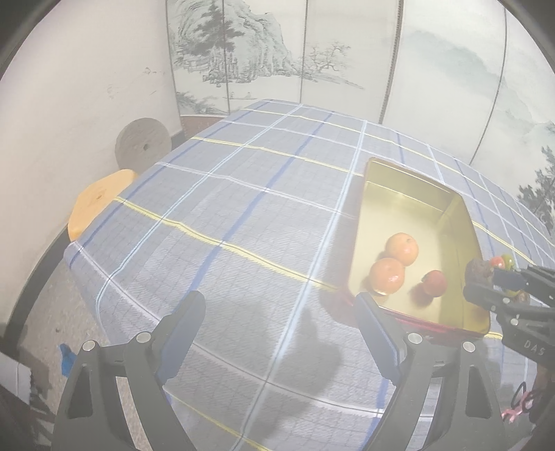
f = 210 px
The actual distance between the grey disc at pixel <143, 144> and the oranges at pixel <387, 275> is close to 159.1cm.
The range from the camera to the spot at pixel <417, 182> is 27.5cm.
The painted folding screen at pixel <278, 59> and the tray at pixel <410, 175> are 108.0cm apart.
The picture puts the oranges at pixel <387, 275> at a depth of 18.1cm.
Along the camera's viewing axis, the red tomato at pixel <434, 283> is 17.9cm out.
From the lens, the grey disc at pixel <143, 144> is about 117.2cm away.
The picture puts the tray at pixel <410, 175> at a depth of 27.3cm.
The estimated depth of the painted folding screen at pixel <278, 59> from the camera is 87.4cm.
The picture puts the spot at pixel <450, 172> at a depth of 39.0cm.
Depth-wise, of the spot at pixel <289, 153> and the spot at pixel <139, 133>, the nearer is the spot at pixel <289, 153>.
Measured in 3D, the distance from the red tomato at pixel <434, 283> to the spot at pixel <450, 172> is 40.1cm.
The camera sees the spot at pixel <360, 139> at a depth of 43.2cm.
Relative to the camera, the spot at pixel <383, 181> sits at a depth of 30.2cm.
